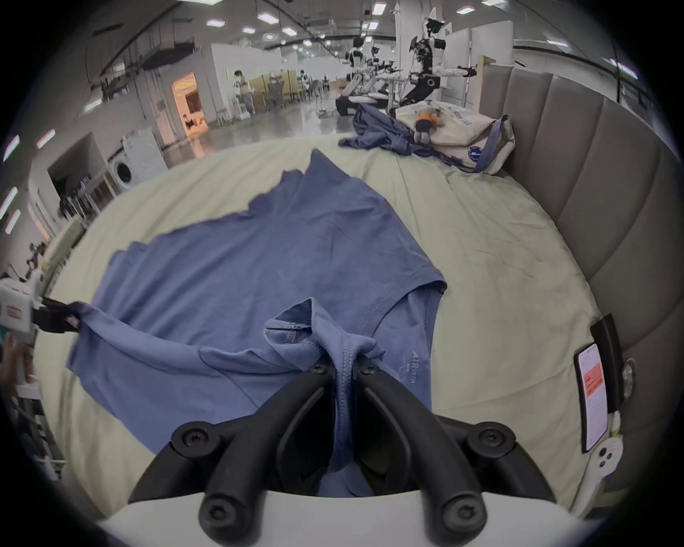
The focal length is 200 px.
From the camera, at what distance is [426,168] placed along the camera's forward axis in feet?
1.298

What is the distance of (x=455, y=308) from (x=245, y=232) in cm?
30.2

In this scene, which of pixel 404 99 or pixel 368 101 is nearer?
pixel 404 99

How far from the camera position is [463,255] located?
237 millimetres

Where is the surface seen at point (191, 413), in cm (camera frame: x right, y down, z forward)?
(-14.7, 13.7, 13.1)

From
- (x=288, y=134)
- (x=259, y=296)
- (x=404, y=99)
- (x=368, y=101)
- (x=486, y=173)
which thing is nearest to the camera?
(x=259, y=296)

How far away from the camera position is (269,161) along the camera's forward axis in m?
0.466

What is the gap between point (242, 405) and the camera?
142 millimetres

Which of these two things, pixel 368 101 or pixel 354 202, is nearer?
pixel 354 202

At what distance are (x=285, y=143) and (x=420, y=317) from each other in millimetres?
656

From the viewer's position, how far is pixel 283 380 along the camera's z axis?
15.5cm

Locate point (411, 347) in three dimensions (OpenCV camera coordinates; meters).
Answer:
(0.062, 0.066, 0.167)

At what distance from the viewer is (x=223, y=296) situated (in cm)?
21.6

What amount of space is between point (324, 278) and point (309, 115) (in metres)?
4.336

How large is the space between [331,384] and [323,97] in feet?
21.392

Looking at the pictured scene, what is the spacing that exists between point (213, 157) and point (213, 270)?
64.3 cm

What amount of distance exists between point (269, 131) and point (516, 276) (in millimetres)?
3585

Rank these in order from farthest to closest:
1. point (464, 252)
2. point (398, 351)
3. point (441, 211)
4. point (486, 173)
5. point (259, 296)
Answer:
point (486, 173), point (441, 211), point (464, 252), point (259, 296), point (398, 351)

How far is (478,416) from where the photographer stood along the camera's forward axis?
12.6cm

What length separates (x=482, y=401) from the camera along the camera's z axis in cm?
13.3

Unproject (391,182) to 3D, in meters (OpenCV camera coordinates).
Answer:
(0.094, -0.174, 0.354)

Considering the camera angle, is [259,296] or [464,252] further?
[464,252]

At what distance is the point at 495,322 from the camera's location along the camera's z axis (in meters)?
0.179
